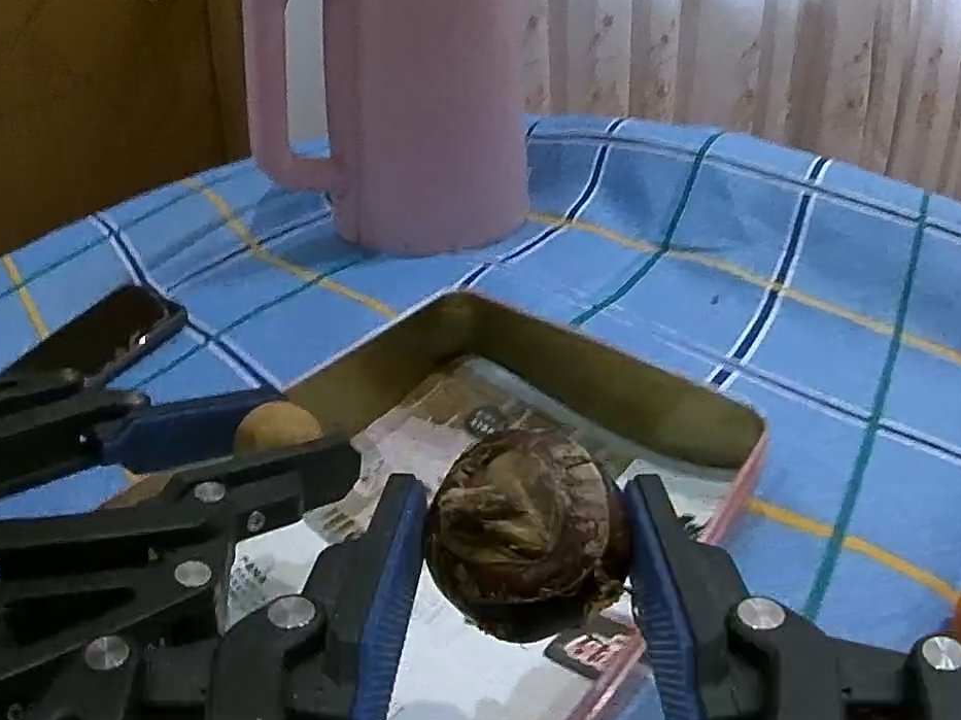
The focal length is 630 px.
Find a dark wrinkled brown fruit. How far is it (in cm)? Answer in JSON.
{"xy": [525, 541], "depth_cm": 10.1}
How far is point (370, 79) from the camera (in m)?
0.352
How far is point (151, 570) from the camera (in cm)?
9.3
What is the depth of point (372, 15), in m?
0.330
